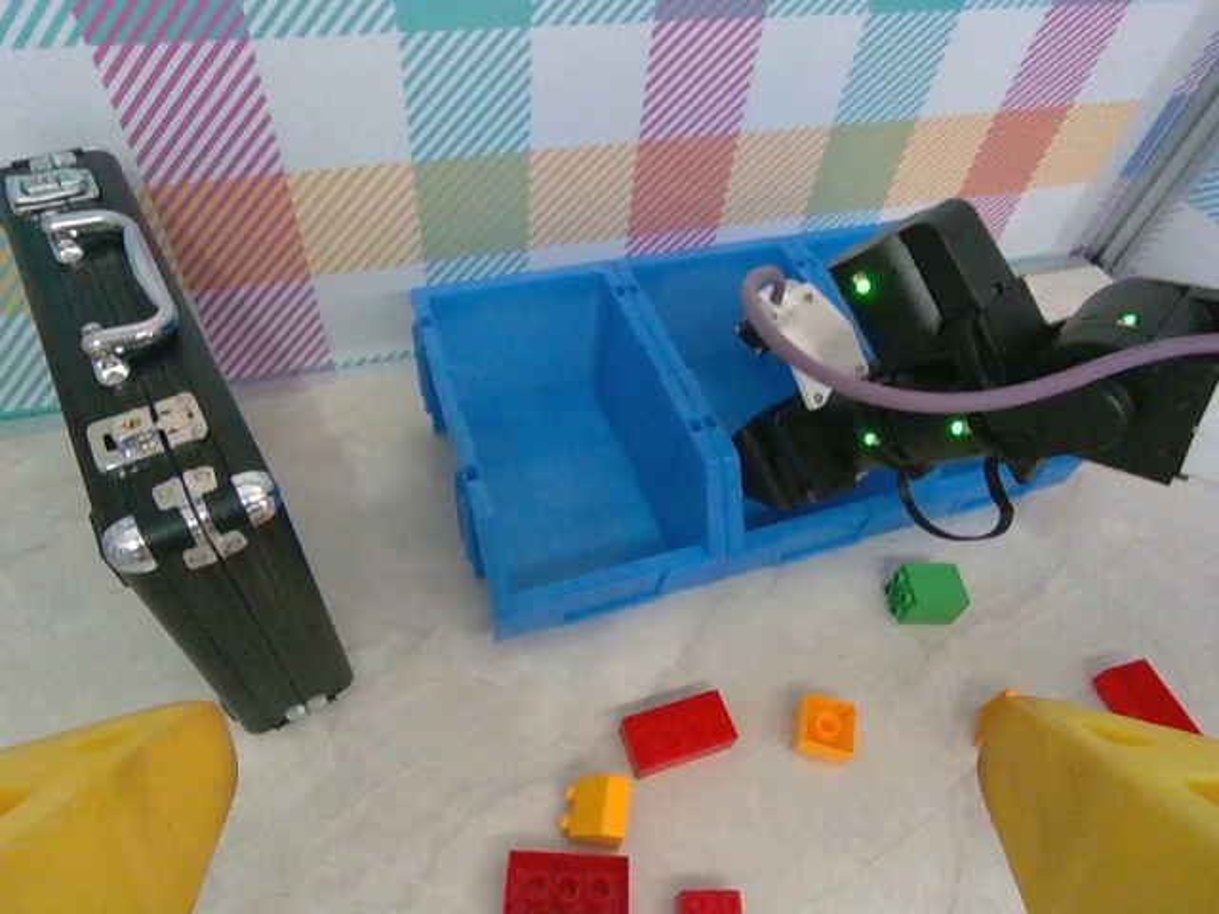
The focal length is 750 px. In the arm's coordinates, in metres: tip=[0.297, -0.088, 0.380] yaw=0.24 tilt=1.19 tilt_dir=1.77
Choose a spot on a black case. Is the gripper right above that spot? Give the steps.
Black case: pixel (187, 518)
Going straight down, the gripper lands: below the picture
Offset right in the picture: about -0.143 m
Offset up in the picture: about 0.136 m
Picture right, in the arm's axes = (cos(yaw), sin(yaw)) = (cos(0.24), sin(0.24)) = (0.971, 0.238)
Picture up, in the arm's axes = (-sin(yaw), cos(yaw)) = (-0.238, 0.971)
Move = offset right * picture right + offset up * picture up = -0.143 * (0.971, 0.238) + 0.136 * (-0.238, 0.971) = (-0.171, 0.098) m
Goal = tip + move = (0.297, -0.088) + (-0.171, 0.098) = (0.126, 0.010) m
Length of the move = sqrt((-0.171)^2 + 0.098^2) = 0.197 m
Lined up (within 0.02 m)? 0.197 >= 0.02, so no
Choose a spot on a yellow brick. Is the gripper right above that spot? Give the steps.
Yellow brick: pixel (599, 798)
Going straight down, the gripper lands: below the picture
Offset right in the picture: about 0.030 m
Offset up in the picture: about 0.097 m
Picture right, in the arm's axes = (cos(yaw), sin(yaw)) = (cos(0.24), sin(0.24)) = (0.971, 0.238)
Picture up, in the arm's axes = (-sin(yaw), cos(yaw)) = (-0.238, 0.971)
Move = offset right * picture right + offset up * picture up = 0.030 * (0.971, 0.238) + 0.097 * (-0.238, 0.971) = (0.006, 0.101) m
Goal = tip + move = (0.297, -0.088) + (0.006, 0.101) = (0.303, 0.013) m
Length of the move = sqrt(0.006^2 + 0.101^2) = 0.101 m
Lined up (within 0.02 m)? 0.101 >= 0.02, so no
